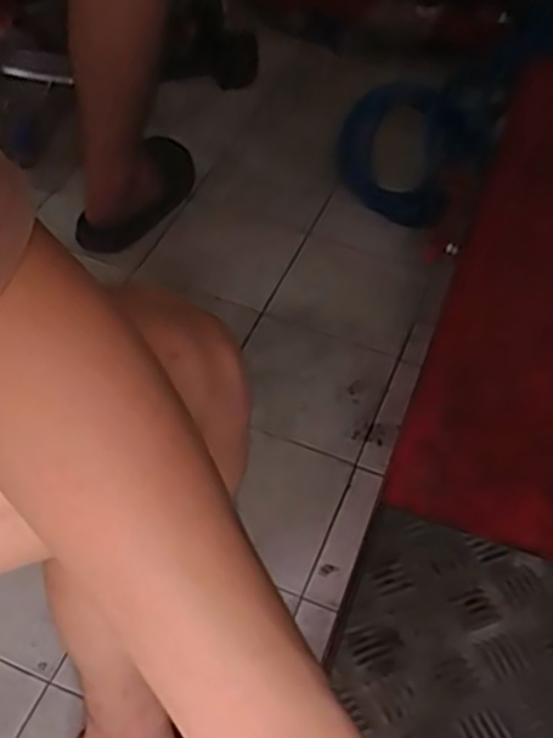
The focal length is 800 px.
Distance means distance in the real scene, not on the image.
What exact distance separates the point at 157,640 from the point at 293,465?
71.7 cm

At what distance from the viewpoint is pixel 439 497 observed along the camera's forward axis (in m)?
0.736

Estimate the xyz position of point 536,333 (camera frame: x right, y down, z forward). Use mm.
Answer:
(270, -32, 892)

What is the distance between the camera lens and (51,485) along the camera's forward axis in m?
0.278

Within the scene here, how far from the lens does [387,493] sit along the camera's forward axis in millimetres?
736

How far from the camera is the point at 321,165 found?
4.570 ft

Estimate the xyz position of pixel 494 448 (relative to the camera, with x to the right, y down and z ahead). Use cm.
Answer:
(20.4, 7.8, 78.4)

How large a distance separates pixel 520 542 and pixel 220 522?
0.492 m

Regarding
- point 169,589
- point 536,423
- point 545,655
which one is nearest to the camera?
point 169,589

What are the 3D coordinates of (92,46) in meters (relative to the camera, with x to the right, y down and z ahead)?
(-0.235, -0.401, 1.062)

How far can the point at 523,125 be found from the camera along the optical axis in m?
1.380

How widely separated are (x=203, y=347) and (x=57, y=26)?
1.344m

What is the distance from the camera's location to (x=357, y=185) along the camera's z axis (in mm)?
1348

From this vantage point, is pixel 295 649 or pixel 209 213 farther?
pixel 209 213

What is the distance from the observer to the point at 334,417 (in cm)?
103.7

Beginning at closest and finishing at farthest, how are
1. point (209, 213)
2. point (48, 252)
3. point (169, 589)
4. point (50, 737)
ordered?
point (169, 589) → point (48, 252) → point (50, 737) → point (209, 213)

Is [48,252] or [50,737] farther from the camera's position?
[50,737]

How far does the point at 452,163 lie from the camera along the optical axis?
132.5 centimetres

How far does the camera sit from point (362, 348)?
113.0 centimetres

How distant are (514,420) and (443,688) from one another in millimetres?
299

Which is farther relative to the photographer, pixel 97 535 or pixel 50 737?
pixel 50 737

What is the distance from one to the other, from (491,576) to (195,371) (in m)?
0.427

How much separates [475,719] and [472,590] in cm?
11.0
